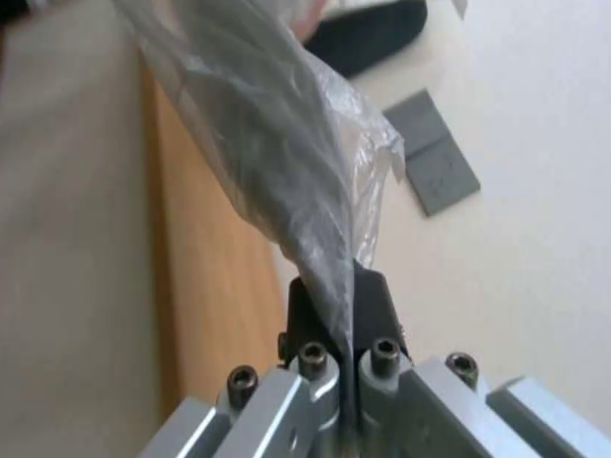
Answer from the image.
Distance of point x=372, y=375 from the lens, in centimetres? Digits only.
9.2

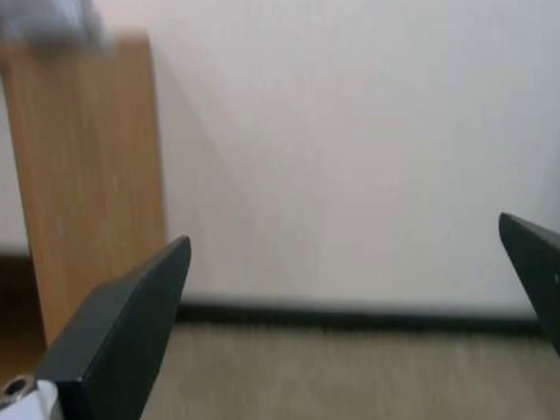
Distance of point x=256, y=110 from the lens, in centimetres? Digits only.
71.6

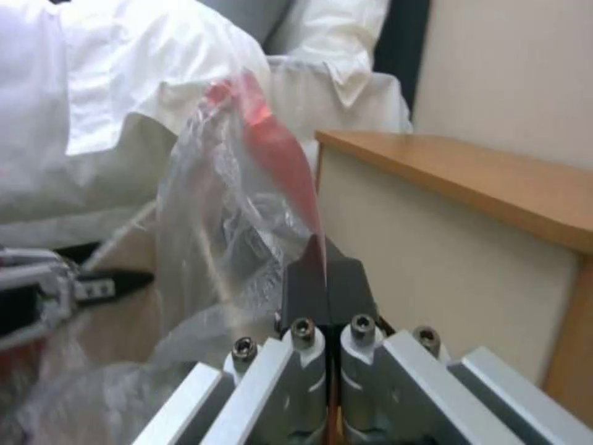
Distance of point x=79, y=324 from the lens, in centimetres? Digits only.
24.1

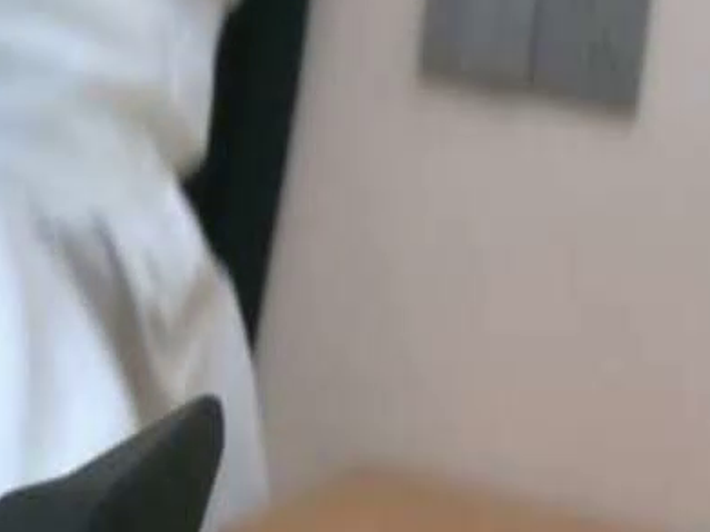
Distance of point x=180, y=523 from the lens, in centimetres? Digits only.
11.4

